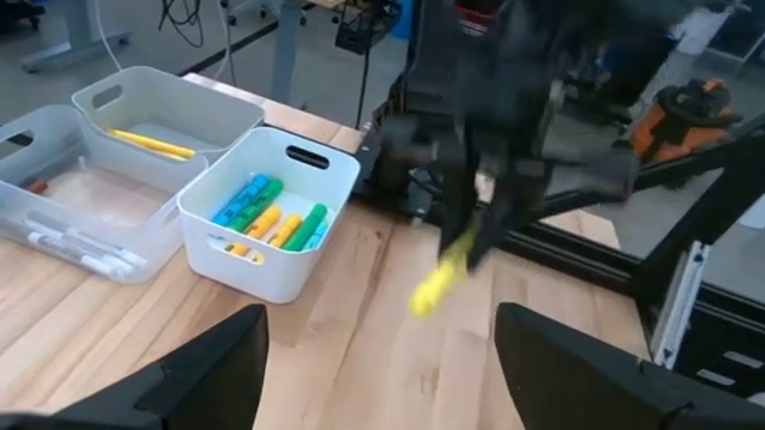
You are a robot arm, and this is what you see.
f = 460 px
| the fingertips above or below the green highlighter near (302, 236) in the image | below |
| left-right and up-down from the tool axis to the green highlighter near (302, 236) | left 59 mm, then down 108 mm |
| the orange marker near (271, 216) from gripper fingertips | 428 mm |
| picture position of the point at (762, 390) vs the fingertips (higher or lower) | lower |
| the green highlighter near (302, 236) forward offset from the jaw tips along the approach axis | 392 mm |
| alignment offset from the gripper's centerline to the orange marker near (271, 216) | left 96 mm, then down 89 mm |
